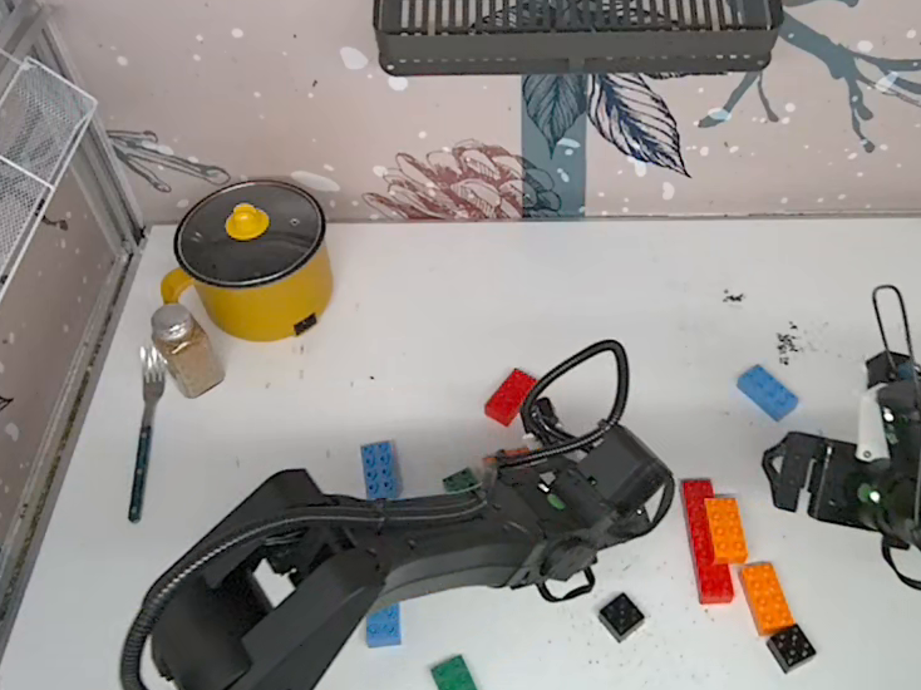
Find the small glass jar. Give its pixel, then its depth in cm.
(192, 360), 101.6 cm
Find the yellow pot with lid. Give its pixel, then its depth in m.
(252, 271), 1.017 m
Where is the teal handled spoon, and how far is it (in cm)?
(152, 368), 107.5 cm
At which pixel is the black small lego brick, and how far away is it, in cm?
(620, 612), 87.0 cm
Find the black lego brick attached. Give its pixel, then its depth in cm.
(791, 646), 85.1 cm
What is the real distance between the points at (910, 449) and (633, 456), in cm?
20.1
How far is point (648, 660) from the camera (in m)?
0.865
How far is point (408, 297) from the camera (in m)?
1.151
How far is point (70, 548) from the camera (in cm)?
94.8
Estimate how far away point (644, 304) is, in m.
1.146
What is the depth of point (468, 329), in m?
1.122
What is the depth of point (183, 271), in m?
1.027
